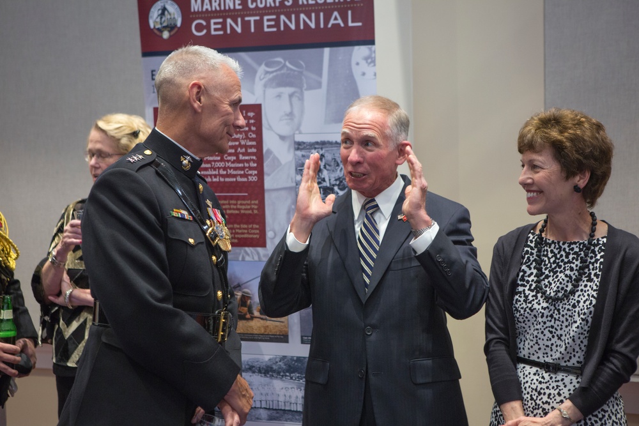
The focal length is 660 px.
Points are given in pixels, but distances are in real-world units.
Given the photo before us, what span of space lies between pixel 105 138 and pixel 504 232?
2.15 m

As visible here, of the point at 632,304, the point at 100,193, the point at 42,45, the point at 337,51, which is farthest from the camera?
the point at 42,45

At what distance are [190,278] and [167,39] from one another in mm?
2114

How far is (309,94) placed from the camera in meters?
3.54

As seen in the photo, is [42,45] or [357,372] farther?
[42,45]

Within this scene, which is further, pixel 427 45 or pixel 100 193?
pixel 427 45

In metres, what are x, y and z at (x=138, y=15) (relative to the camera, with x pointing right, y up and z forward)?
(-1.07, 1.17, 3.89)

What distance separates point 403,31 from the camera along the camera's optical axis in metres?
3.39

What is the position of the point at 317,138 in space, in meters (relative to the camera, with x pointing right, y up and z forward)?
(-0.01, 0.40, 3.54)

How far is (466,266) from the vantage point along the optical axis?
238 centimetres

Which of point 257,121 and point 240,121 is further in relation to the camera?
point 257,121

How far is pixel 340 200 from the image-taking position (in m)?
2.72

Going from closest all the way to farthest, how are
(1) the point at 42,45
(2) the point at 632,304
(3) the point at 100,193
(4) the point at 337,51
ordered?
(3) the point at 100,193
(2) the point at 632,304
(4) the point at 337,51
(1) the point at 42,45

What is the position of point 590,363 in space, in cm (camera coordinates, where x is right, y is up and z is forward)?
(96, -53, 233)

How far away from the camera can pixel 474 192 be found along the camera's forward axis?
365 cm

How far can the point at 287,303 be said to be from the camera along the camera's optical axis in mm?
2523

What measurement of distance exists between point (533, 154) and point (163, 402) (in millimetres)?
1607

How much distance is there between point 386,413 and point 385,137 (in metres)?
1.03

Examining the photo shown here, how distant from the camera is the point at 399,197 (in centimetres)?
257

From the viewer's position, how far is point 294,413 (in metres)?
3.68

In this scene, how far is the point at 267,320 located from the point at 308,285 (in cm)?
112

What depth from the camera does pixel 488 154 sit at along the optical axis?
3607mm

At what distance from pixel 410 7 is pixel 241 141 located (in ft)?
3.79
